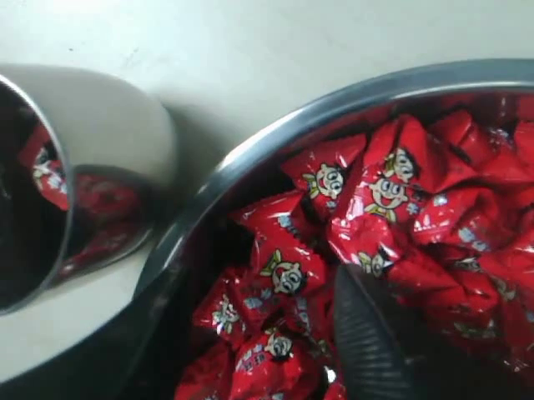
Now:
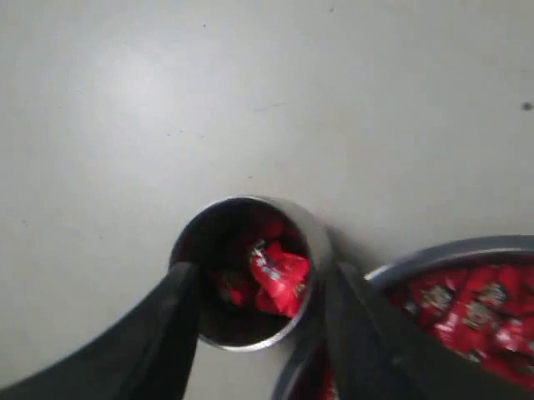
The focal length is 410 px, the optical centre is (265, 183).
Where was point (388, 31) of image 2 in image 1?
out of view
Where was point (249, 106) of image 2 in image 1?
out of view
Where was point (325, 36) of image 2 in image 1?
out of view
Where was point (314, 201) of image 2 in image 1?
[158, 68]
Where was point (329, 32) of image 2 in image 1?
out of view
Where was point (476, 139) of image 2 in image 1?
out of view
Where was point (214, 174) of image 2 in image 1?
[21, 51]
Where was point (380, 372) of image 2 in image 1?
on the gripper
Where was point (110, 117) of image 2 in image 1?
out of view
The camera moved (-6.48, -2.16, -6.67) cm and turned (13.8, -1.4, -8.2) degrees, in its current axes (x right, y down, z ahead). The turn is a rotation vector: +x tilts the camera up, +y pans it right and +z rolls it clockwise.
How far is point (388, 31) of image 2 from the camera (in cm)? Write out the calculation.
In image 1: out of view, so can't triangulate
Estimated depth ≈ 24.5 cm
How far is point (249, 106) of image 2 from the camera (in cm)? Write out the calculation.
In image 1: out of view, so can't triangulate
Estimated depth ≈ 26.5 cm
